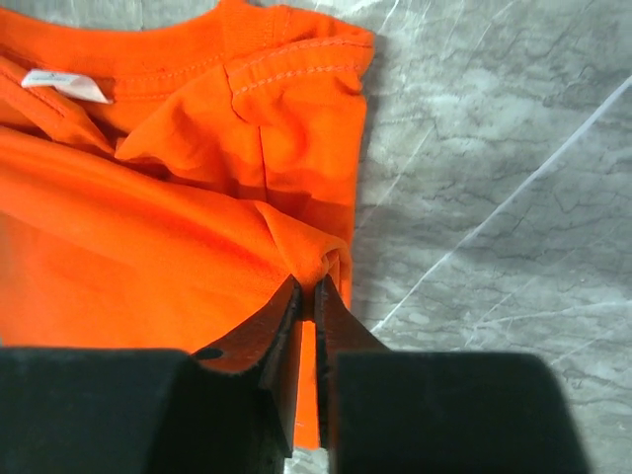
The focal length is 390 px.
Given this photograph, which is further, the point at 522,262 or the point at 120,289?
the point at 120,289

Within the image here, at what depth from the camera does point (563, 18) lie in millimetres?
124

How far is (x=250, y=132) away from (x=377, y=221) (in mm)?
68

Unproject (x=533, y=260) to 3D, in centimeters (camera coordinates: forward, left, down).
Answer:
(16.4, -8.9, 1.1)

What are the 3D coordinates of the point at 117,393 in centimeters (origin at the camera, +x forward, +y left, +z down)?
(3.2, 1.7, 1.3)

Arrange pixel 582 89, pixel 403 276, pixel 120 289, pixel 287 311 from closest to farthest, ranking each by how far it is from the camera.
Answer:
pixel 287 311 < pixel 582 89 < pixel 403 276 < pixel 120 289

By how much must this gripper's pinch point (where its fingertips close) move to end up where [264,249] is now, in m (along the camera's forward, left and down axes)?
(0.007, 0.019, -0.013)

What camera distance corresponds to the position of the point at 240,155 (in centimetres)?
16.5

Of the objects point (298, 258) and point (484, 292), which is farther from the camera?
point (484, 292)

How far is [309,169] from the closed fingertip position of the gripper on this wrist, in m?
0.047

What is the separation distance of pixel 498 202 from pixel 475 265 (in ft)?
0.102

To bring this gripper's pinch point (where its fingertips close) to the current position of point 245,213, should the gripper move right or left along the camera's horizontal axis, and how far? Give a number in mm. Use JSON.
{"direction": "left", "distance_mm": 27}

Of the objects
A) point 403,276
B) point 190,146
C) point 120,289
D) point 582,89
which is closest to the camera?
point 582,89

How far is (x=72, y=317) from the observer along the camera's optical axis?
229 millimetres

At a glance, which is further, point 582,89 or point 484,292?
point 484,292

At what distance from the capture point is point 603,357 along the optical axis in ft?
0.576

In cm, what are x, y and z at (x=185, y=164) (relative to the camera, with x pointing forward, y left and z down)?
(16.2, 5.8, -3.0)

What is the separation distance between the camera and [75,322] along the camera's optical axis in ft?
0.755

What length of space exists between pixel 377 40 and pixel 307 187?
0.204 feet

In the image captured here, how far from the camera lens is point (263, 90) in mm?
143

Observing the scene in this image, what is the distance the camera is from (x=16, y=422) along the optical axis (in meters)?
0.030

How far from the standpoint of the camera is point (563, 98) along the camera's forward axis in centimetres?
13.4

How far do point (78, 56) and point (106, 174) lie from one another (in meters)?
0.058

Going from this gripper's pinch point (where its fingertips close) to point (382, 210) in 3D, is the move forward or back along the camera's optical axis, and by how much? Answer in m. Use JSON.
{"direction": "forward", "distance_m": 0.025}

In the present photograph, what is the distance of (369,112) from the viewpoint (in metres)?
0.156

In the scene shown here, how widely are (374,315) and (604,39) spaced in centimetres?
14.7

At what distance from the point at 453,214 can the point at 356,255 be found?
50mm
